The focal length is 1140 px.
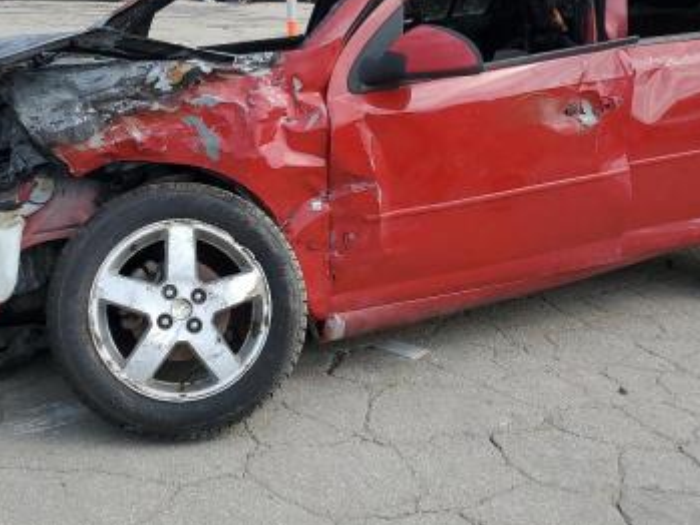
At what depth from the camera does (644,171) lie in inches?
175

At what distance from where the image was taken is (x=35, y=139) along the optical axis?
133 inches

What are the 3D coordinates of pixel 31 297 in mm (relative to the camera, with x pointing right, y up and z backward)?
(-1017, -112, -3588)

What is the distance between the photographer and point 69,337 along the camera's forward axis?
3344 millimetres

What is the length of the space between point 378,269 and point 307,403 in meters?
0.52

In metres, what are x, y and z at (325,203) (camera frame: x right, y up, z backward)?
(-0.08, 0.19, -3.70)

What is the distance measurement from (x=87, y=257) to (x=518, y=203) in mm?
1578

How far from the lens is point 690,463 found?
3545mm

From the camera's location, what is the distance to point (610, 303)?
5.08 metres

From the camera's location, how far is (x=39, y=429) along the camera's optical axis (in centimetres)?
359

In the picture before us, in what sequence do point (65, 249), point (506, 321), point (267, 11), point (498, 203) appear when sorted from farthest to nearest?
point (267, 11), point (506, 321), point (498, 203), point (65, 249)

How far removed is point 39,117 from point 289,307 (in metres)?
0.97

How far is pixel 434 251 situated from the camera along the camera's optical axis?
155 inches

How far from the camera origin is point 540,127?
13.4 feet

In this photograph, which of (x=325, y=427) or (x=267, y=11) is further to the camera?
(x=267, y=11)

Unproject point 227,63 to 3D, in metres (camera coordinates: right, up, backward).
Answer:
(-0.40, 0.64, -3.64)

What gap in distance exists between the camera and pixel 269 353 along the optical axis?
355 cm

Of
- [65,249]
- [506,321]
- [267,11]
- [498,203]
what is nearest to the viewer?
[65,249]

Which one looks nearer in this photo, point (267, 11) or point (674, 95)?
point (674, 95)

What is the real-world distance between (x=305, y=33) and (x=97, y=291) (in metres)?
1.50

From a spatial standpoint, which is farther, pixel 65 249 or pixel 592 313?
pixel 592 313

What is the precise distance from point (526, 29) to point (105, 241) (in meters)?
2.20

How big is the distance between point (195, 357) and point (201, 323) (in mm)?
123
